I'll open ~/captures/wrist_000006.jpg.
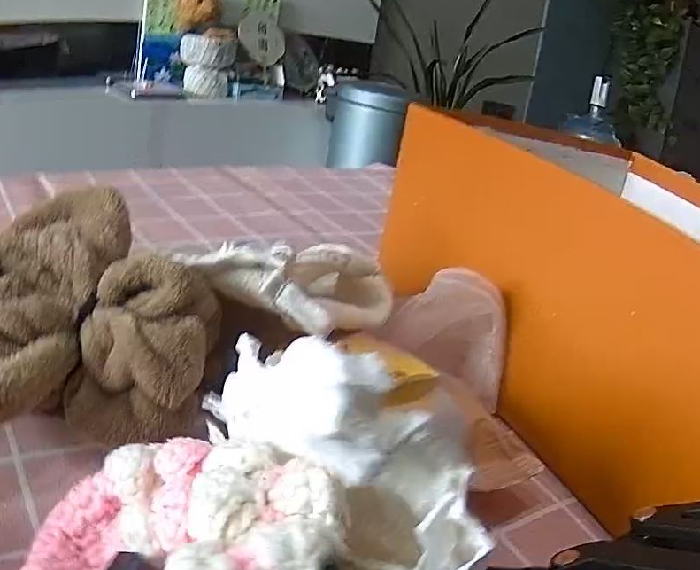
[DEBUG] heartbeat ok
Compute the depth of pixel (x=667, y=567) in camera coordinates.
around 13.2cm
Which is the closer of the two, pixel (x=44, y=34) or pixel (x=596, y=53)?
pixel (x=44, y=34)
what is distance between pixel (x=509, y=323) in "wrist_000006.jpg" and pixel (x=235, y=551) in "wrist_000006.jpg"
around 20.5cm
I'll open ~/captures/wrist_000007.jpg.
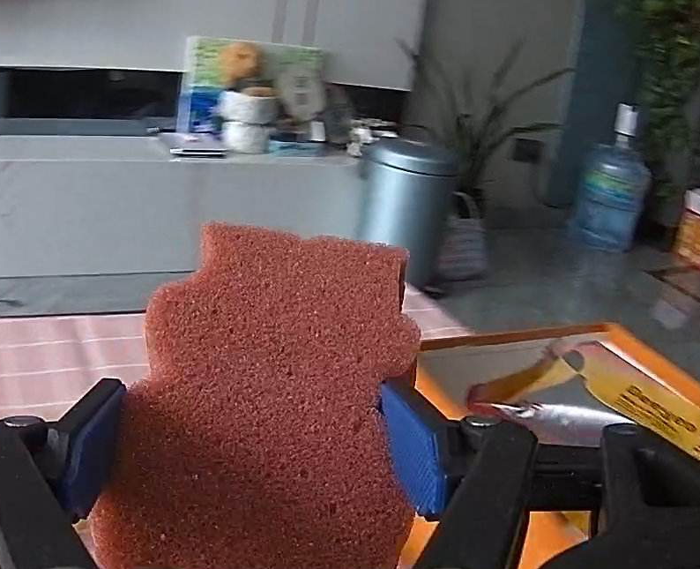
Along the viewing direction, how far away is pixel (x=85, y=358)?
around 52.6cm
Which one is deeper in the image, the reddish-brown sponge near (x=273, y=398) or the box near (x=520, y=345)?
the box
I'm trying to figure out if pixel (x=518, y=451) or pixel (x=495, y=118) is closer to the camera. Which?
pixel (x=518, y=451)
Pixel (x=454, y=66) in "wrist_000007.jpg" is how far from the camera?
around 212.1cm
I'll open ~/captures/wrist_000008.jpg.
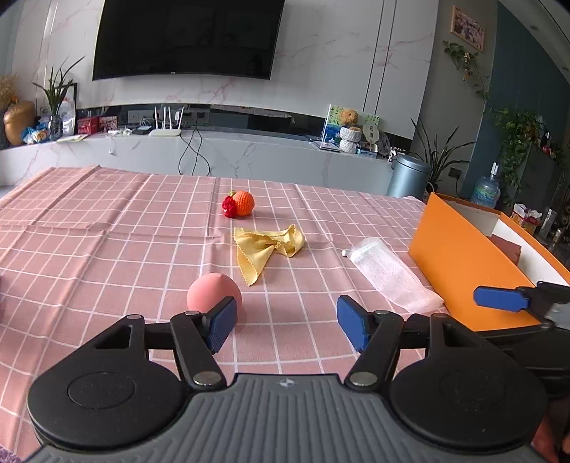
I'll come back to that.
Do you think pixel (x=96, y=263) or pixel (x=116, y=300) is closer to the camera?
pixel (x=116, y=300)
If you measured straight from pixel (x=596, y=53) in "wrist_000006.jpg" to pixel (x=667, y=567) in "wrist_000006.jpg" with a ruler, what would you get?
around 279.6cm
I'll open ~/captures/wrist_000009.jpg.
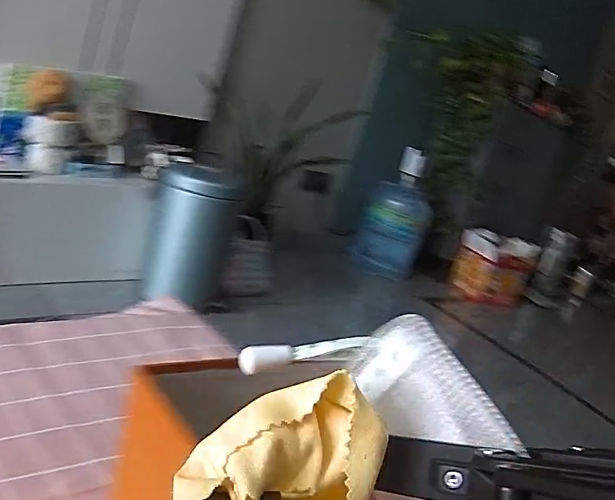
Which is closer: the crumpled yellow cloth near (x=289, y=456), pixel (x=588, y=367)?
the crumpled yellow cloth near (x=289, y=456)
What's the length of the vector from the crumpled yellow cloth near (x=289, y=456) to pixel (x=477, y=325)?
around 244.9cm
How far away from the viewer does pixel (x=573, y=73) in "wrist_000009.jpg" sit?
around 351.8cm
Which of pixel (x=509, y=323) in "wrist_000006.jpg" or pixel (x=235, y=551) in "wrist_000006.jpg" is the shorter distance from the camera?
pixel (x=235, y=551) in "wrist_000006.jpg"
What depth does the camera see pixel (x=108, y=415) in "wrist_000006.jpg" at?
around 21.6cm
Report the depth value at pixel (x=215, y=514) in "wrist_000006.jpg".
around 12.1cm
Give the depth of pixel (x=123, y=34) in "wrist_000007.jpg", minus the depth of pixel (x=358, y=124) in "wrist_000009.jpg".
-94.7cm
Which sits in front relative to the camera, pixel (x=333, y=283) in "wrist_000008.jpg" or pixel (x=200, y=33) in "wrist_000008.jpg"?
pixel (x=333, y=283) in "wrist_000008.jpg"
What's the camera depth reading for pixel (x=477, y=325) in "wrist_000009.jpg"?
around 245.6cm
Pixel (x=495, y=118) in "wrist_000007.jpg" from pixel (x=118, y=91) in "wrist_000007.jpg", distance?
around 118.2cm
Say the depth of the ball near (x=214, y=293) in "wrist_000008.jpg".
around 21.8cm
